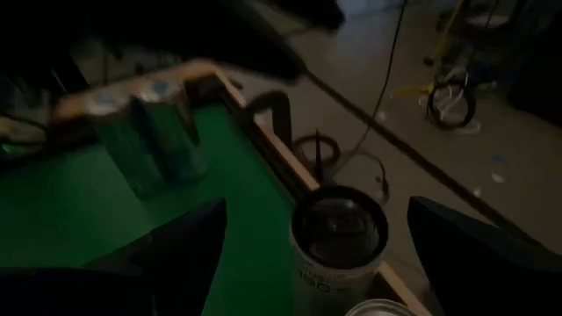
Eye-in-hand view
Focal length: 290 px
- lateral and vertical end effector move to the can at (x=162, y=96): 5.5 in left, then 0.4 in up
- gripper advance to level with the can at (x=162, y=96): 8.4 in
